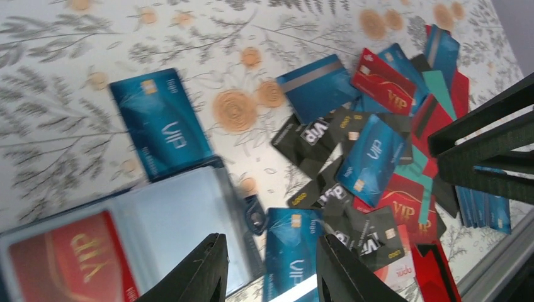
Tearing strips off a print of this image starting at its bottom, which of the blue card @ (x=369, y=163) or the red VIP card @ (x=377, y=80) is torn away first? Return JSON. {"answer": "the blue card"}
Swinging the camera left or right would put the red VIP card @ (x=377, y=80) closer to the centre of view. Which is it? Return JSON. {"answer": "right"}
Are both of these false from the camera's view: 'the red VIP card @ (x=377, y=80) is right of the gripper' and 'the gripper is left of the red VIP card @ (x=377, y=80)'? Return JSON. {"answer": "no"}
